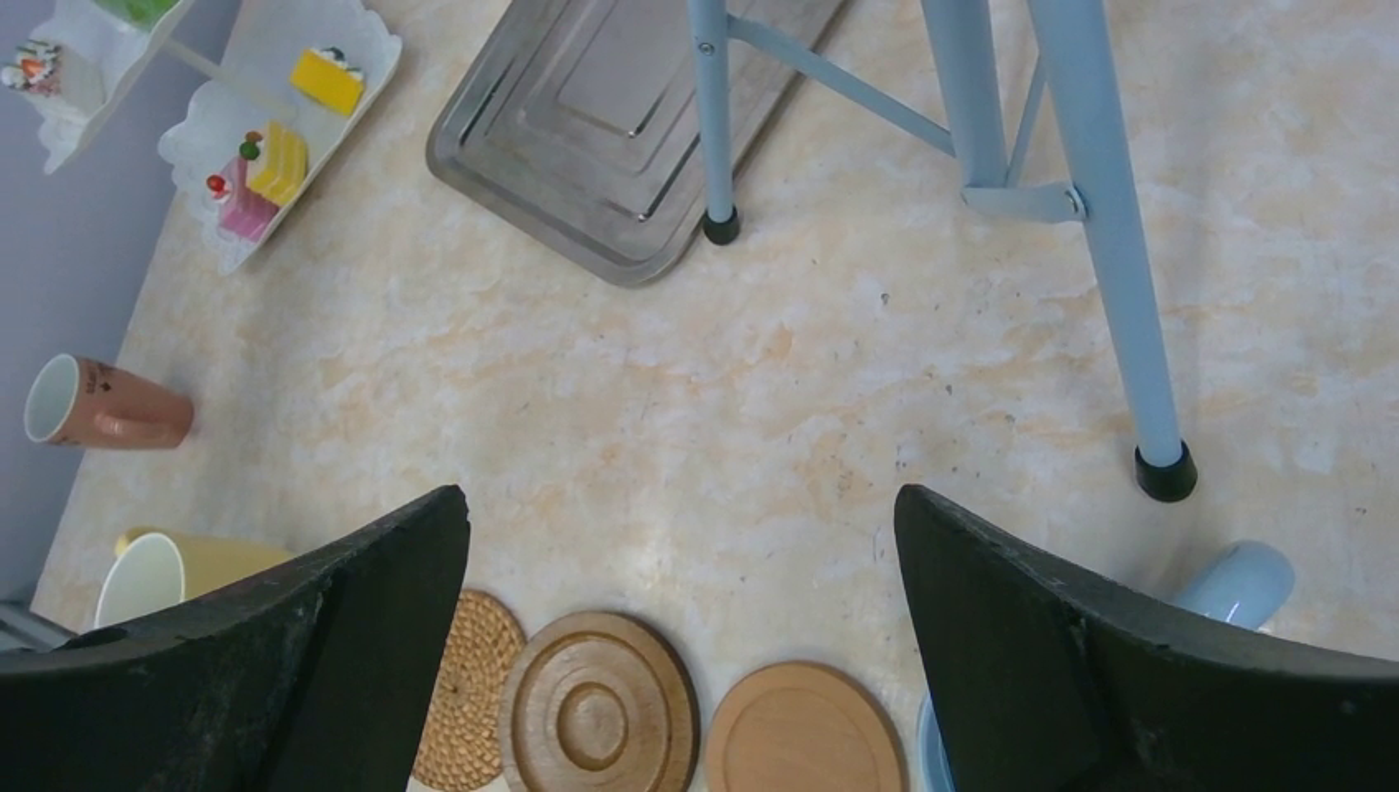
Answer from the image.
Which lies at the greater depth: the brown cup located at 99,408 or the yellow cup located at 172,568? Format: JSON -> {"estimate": "brown cup"}
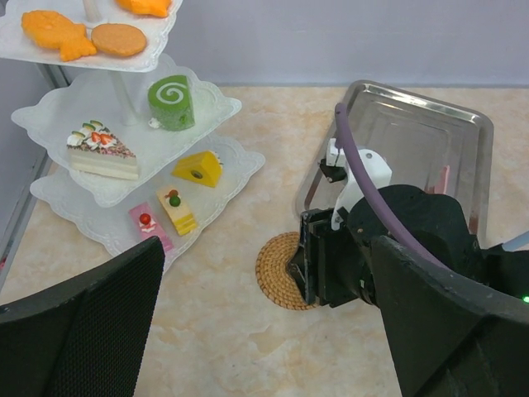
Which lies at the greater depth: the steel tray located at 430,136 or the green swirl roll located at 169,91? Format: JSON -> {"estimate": "steel tray"}
